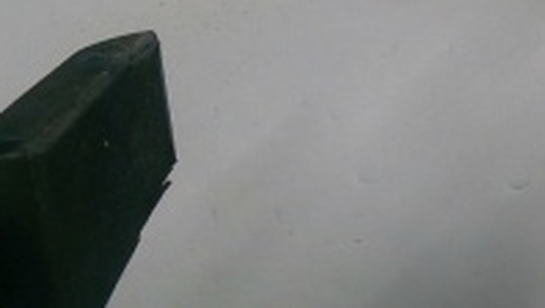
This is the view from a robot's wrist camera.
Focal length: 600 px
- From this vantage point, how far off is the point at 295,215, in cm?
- Around 14.6 cm
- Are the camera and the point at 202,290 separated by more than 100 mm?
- Yep
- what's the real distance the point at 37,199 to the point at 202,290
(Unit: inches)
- Around 3.1 in
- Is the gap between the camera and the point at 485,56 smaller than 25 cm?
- Yep
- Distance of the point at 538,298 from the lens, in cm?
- Around 11.6 cm
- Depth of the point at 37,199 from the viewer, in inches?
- Around 2.8 in
